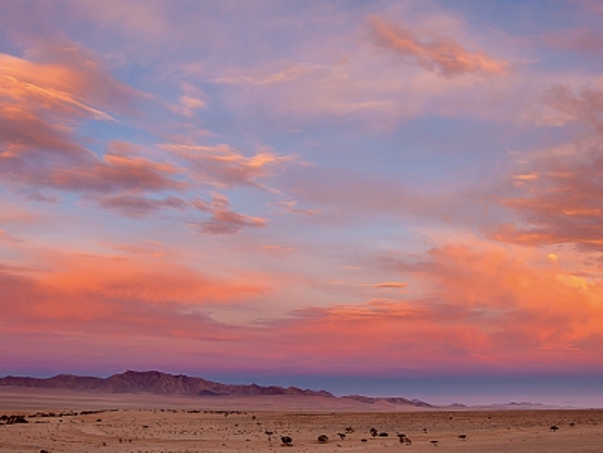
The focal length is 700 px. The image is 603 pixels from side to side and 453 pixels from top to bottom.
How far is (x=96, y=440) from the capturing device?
172 ft

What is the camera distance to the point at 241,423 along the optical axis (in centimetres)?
7811

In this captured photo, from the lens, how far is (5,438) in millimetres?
49230

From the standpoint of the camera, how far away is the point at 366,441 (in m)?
53.1

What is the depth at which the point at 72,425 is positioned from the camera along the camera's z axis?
63702 mm

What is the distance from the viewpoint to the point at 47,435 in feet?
173

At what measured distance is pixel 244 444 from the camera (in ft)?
169

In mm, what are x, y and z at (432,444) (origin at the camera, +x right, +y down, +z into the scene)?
(9424, 15786, 48646)

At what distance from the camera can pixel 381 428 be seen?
236ft

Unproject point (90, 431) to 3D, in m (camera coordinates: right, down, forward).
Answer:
(-18.13, 17.73, 59.07)

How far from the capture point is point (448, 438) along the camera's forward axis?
55.6 meters
